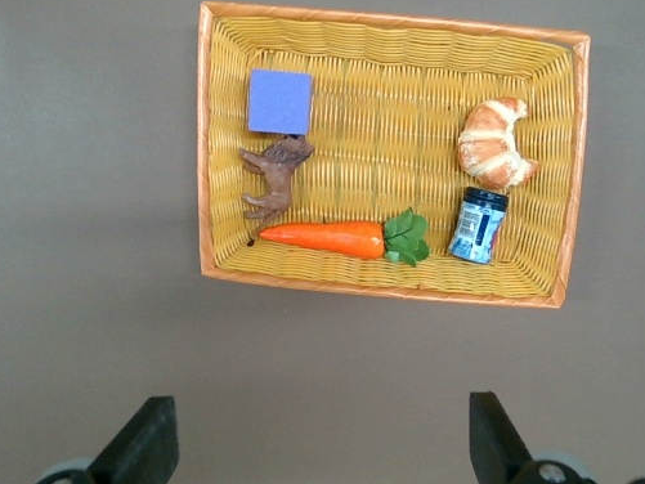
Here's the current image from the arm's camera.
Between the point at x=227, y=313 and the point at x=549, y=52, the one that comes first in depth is the point at x=549, y=52.
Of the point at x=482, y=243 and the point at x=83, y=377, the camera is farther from the point at x=83, y=377.
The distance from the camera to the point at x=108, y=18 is 56.4 cm.
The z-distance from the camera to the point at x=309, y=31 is 49.8 cm.
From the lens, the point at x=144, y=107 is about 57.8 cm away.
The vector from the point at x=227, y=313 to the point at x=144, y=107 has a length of 25.8 cm.
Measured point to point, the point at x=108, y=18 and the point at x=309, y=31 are 24.0 cm apart.
